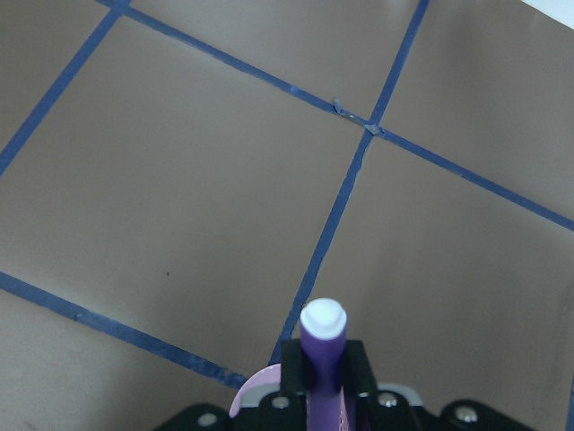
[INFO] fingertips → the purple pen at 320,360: 1 cm
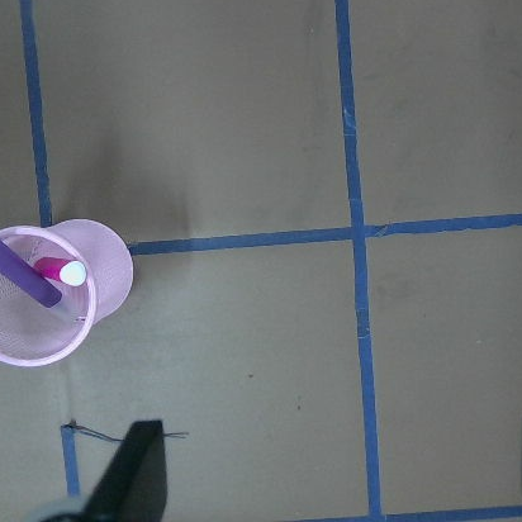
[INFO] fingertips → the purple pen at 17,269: 29 cm
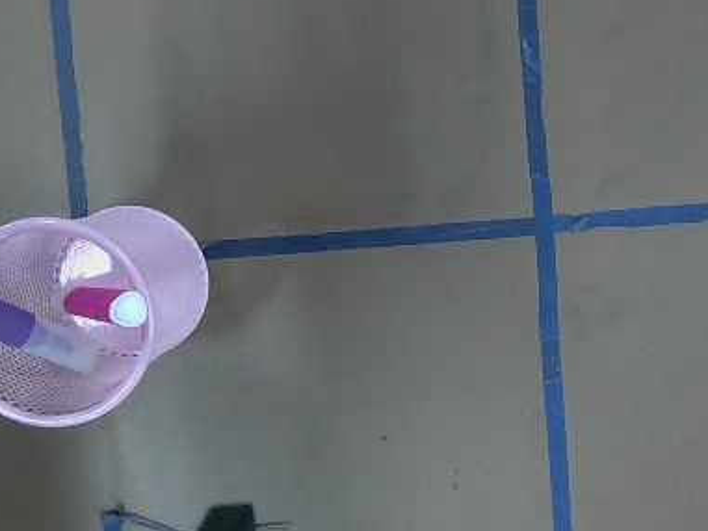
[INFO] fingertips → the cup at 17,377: 31 cm
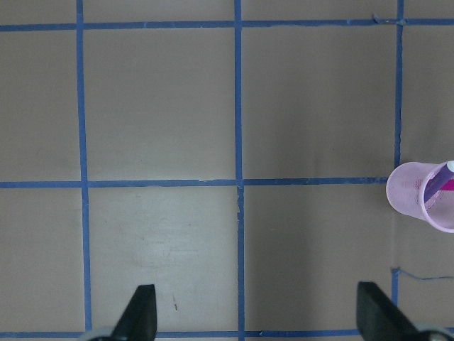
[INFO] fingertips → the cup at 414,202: 35 cm
